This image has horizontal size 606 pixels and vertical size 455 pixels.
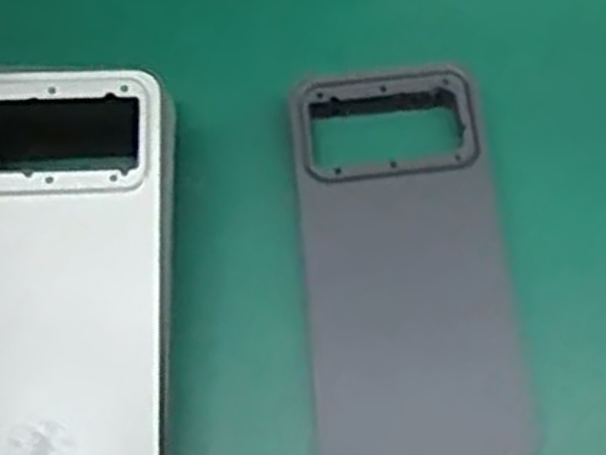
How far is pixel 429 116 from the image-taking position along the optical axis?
15.34 inches

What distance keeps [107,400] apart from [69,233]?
59mm

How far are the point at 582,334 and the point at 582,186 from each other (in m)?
0.06

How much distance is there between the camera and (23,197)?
35.2 cm

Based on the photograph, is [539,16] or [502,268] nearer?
[502,268]

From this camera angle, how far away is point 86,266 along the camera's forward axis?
13.56 inches

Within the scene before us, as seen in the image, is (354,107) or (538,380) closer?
(538,380)

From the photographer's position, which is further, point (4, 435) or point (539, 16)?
point (539, 16)

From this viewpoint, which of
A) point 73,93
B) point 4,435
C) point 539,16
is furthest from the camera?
point 539,16

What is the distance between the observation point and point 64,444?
1.077 ft

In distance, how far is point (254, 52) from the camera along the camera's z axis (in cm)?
40.8

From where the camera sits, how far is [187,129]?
1.287 feet

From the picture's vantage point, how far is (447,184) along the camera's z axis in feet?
1.24

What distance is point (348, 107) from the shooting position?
39.4 cm

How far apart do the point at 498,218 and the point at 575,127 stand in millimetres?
50

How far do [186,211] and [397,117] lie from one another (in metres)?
0.09

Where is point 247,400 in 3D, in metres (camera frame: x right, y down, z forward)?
(-0.020, 0.062, 0.356)

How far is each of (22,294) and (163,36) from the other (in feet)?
0.41

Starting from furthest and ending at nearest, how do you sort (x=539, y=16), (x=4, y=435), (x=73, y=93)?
(x=539, y=16) → (x=73, y=93) → (x=4, y=435)

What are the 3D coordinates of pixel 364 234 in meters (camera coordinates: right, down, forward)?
(0.023, 0.003, 0.375)

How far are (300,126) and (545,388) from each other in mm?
137

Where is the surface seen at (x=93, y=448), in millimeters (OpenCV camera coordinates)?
(-67, 72, 327)

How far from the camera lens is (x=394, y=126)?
1.280ft
